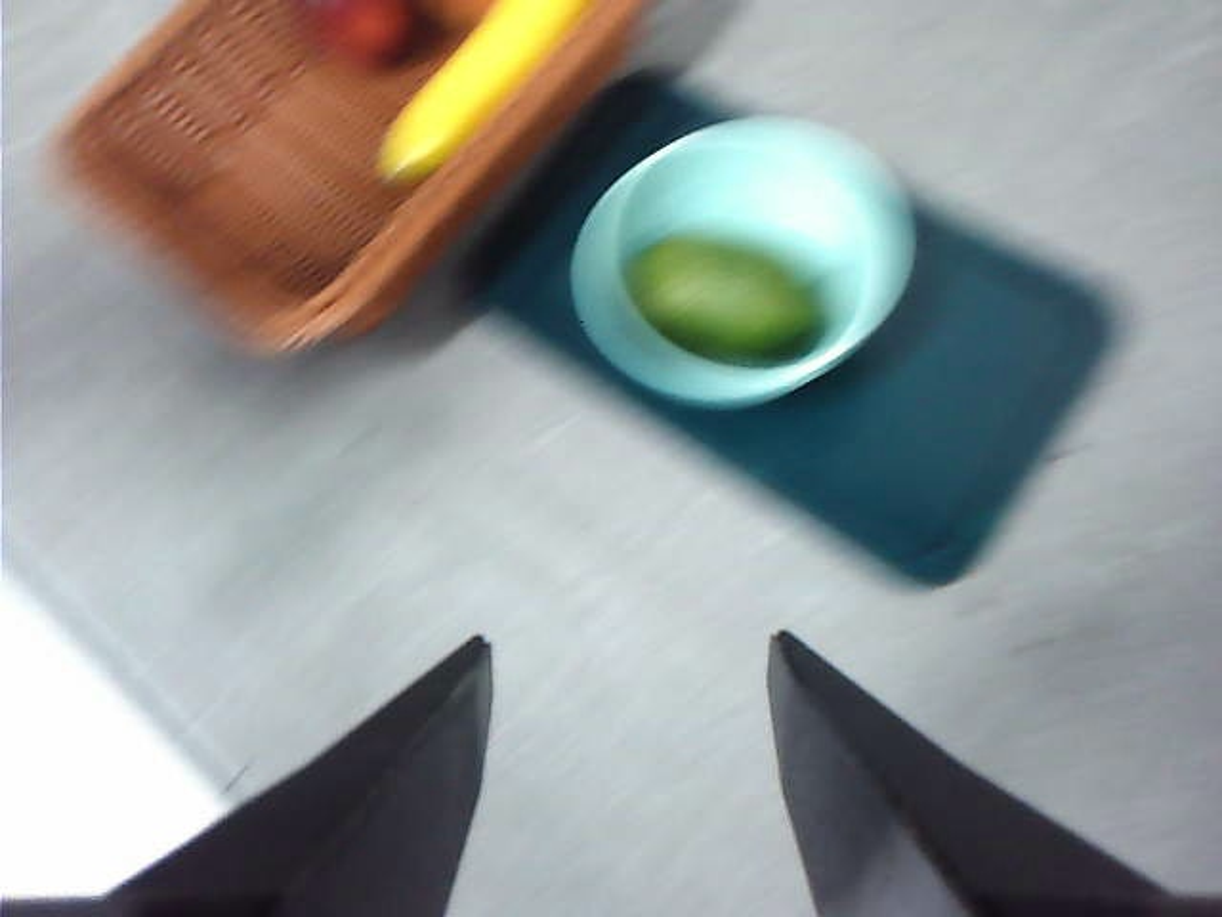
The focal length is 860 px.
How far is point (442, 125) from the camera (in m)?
0.40
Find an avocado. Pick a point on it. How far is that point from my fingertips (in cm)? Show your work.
Where the fingertips would meet: at (633, 662), depth: about 12.3 cm
Avocado: at (724, 298), depth: about 34.6 cm
Ahead = object depth - fingertip depth = 34.6 - 12.3 = 22.3 cm
Right of the fingertips: about 3.9 cm
Down from the fingertips: about -9.3 cm
Distance = sqrt(ahead^2 + right^2 + down^2) = sqrt(22.3^2 + 3.9^2 + (-9.3)^2) = 24.5 cm
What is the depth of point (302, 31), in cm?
46.5
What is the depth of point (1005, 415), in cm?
36.2
